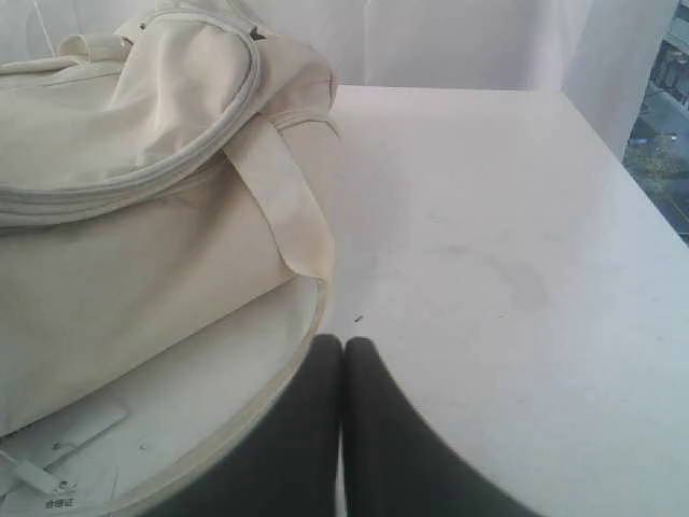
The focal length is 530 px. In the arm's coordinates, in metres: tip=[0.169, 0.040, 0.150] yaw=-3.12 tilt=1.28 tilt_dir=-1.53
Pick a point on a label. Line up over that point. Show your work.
Label: pixel (59, 463)
Going straight down, the gripper lands: below the image
Gap right in the image ≈ -0.150 m
Gap up in the image ≈ 0.073 m
Image right, in the arm's axes = (cos(yaw), sin(yaw)) = (cos(-3.12), sin(-3.12)) = (-1.000, -0.022)
Image up, in the arm's axes = (-sin(yaw), cos(yaw)) = (0.022, -1.000)
Move = gap right × image right + gap up × image up = -0.150 × (-1.000, -0.022) + 0.073 × (0.022, -1.000) = (0.152, -0.070) m
New position = tip + move = (0.169, 0.040) + (0.152, -0.070) = (0.321, -0.030) m
Distance to move = √(0.152² + (-0.070)²) = 0.167 m
Lined up already (within 0.02 m)? 0.167 ≥ 0.02, so no
